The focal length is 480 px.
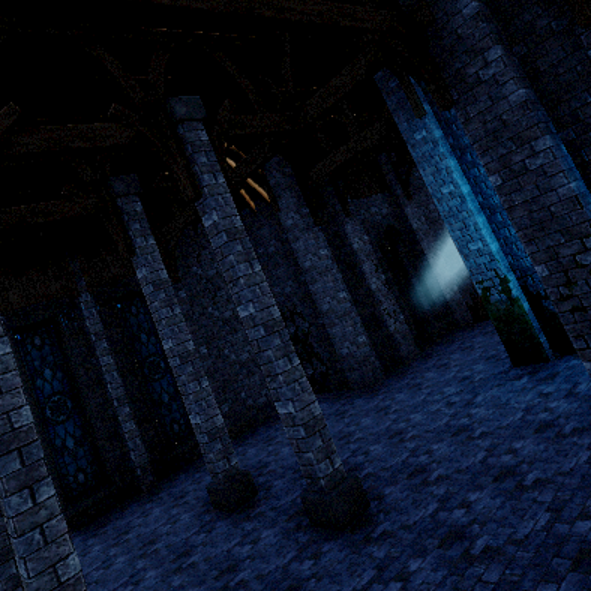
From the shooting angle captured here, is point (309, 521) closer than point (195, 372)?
Yes

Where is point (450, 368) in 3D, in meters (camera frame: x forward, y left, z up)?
(14.25, -4.20, -1.92)

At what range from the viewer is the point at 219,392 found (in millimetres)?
15686

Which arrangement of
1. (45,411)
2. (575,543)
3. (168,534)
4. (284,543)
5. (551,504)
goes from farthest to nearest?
1. (45,411)
2. (168,534)
3. (284,543)
4. (551,504)
5. (575,543)

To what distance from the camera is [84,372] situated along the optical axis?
13370 millimetres

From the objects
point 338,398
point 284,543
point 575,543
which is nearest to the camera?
point 575,543

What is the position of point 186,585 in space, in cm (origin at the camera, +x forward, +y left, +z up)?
(766, 169, -432)

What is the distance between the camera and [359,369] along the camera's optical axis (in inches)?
612

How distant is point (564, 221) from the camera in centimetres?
743

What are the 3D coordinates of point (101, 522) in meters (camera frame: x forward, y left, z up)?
(12.37, 4.96, -5.68)

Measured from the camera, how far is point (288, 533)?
8.12 m

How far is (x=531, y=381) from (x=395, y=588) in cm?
636

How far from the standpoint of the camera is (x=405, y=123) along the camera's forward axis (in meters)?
12.0

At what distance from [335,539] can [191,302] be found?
9922 millimetres

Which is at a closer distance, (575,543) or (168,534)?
(575,543)

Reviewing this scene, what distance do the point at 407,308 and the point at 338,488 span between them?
11.1 m

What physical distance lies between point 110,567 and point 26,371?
5825 mm

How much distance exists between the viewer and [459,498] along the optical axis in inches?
287

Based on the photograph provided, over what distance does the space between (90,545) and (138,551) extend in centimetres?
216

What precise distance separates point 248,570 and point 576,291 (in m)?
6.28

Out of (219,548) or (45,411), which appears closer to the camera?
(219,548)

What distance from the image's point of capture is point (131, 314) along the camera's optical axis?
14.9m

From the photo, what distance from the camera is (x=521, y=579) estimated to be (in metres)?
5.38
